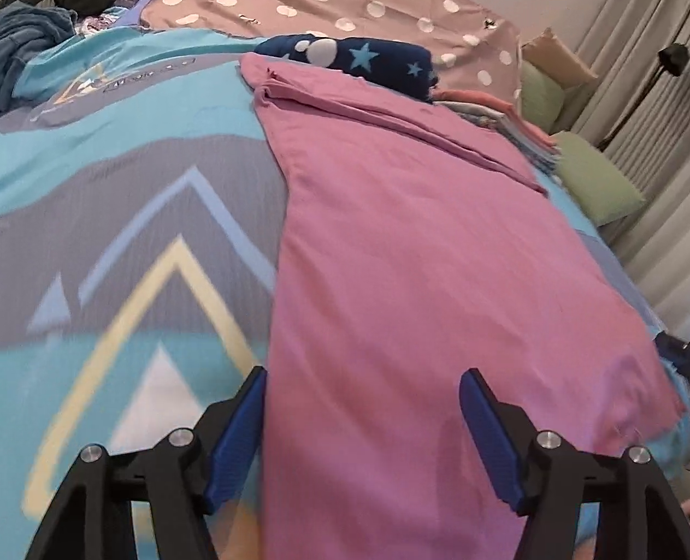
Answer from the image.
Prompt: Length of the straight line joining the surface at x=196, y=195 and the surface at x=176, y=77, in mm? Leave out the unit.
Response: 349

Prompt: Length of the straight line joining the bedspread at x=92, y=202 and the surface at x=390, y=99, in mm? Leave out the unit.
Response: 400

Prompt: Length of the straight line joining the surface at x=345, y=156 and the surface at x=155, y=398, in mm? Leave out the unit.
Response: 200

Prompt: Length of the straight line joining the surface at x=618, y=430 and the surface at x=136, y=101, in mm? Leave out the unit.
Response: 572

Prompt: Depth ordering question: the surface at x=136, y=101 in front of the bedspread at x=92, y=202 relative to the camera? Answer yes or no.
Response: no

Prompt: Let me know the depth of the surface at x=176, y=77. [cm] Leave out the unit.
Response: 36.9

